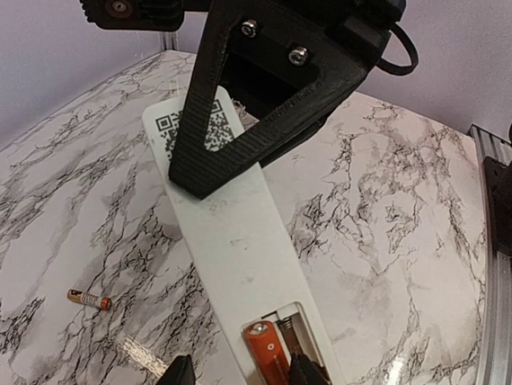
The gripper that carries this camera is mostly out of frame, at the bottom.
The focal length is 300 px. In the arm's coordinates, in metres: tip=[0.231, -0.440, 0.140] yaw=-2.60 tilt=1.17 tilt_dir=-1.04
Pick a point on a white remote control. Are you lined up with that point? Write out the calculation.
White remote control: at (233, 231)
Going straight down, the gripper lands at: (241, 373)
Error right in the image: about -0.002 m
Error up in the image: about 0.041 m
Image right, in the arm's axes = (cos(yaw), sin(yaw)) = (cos(-2.60), sin(-2.60)) = (-0.857, -0.516)
Image up, in the arm's axes = (-sin(yaw), cos(yaw)) = (0.516, -0.857)
Move = error right * image right + error up * image up = -0.002 * (-0.857, -0.516) + 0.041 * (0.516, -0.857) = (0.023, -0.034) m
Goal = tip + move = (0.231, -0.440) + (0.023, -0.034) = (0.254, -0.474) m
Length of the move = sqrt(0.023^2 + (-0.034)^2) = 0.041 m
Lined up (within 0.02 m)? 0.041 >= 0.02, so no
